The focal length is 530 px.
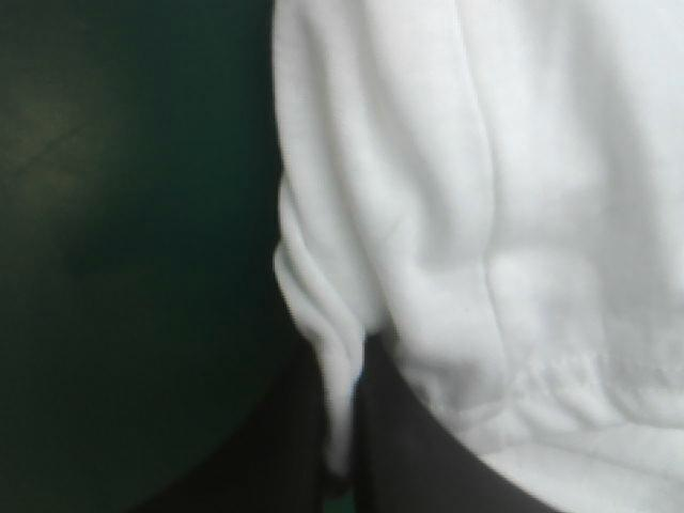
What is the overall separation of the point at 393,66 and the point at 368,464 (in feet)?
0.199

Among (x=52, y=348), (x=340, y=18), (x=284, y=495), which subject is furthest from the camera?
(x=52, y=348)

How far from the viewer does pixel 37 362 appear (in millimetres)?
115

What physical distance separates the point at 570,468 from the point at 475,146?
0.085 meters

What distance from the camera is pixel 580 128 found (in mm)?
98

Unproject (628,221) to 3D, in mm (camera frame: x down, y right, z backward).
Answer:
(-2, 57, -104)

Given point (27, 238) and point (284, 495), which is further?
point (27, 238)

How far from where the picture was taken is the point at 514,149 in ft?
0.314

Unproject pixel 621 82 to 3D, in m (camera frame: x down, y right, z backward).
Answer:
(-0.025, 0.049, -0.092)

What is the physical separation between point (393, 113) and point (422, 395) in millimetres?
60

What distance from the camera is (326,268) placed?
10.2cm

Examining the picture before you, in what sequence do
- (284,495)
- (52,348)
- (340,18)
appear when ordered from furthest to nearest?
(52,348)
(340,18)
(284,495)

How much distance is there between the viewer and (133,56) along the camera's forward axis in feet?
0.296

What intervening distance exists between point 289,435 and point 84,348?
2.39 inches

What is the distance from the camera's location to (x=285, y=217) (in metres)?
0.098

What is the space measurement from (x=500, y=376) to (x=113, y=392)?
0.279ft

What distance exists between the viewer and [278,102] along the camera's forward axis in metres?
0.091

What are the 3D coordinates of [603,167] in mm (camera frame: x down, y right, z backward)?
(-12, 50, -100)

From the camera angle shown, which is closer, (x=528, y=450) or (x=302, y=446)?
(x=302, y=446)

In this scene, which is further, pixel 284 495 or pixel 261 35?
pixel 261 35

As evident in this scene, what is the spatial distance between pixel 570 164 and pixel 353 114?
0.138ft

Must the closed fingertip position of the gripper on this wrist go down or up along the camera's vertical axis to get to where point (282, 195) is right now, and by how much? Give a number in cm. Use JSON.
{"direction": "up", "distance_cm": 3.8}

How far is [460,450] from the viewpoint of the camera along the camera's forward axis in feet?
0.241

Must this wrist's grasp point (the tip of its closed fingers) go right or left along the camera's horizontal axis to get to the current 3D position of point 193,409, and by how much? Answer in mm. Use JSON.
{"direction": "left", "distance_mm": 35}

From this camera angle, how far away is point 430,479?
6.5 cm

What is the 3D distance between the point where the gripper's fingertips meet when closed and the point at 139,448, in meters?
0.054

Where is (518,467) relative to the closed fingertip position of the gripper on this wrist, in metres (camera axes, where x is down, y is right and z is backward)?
(0.024, 0.041, -0.006)
